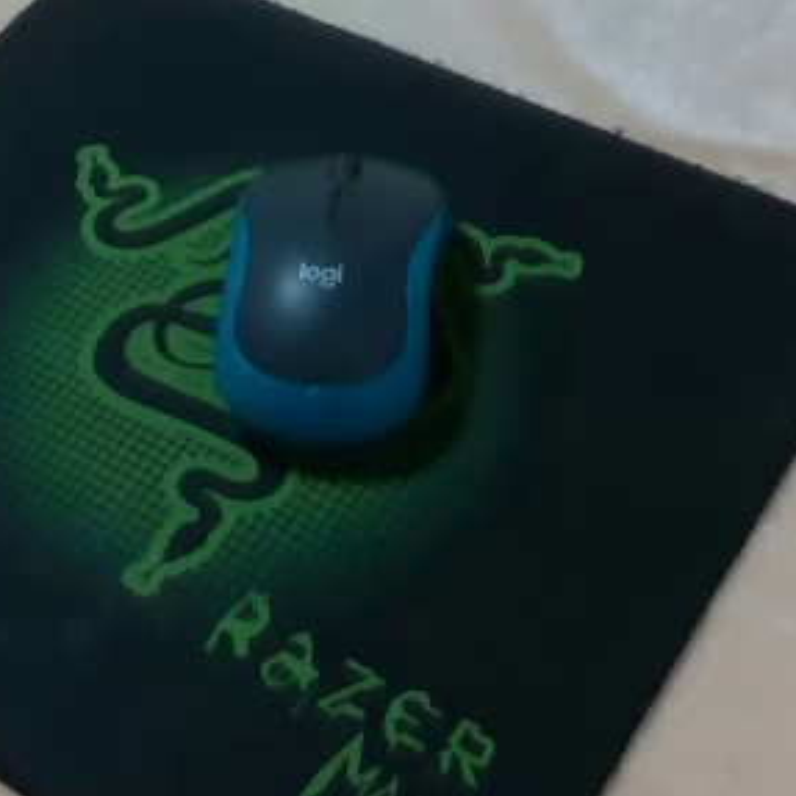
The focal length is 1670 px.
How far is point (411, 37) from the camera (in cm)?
52.5
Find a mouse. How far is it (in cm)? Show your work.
Location: (336, 237)
Opposite edges: (225, 284), (431, 314)
Size in the image = √((431 - 225)² + (314 - 284)²) = 208 px
Physical size ≈ 5.3 cm
Distance from the camera = focal length × physical size / size in the image = 1670 × 5.3 / 208 = 42.6 cm
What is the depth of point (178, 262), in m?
0.473
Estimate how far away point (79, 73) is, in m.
0.525
